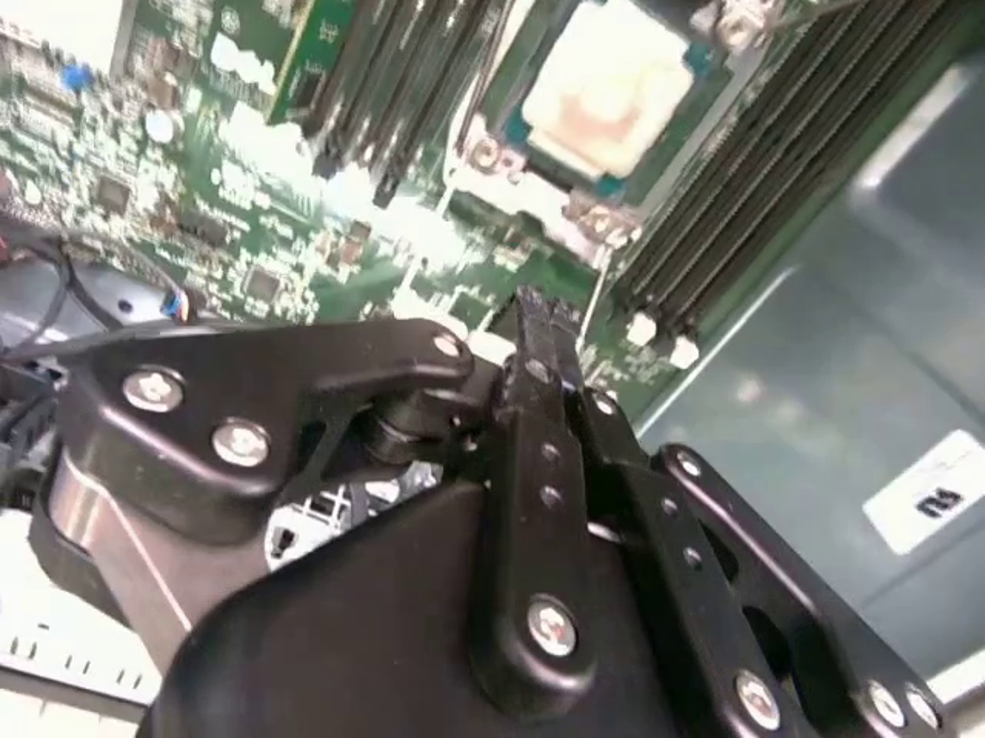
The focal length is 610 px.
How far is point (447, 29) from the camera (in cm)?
18.5
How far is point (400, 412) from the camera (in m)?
0.106
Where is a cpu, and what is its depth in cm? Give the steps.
Location: (610, 76)
Endpoints: (549, 55), (665, 125)
Span in pixels = √((665 - 549)² + (125 - 55)²) = 135 px
Physical span ≈ 4.3 cm
Depth = focal length · physical span / span in pixels = 610 · 4.3 / 135 = 19.4 cm
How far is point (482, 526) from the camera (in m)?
0.078
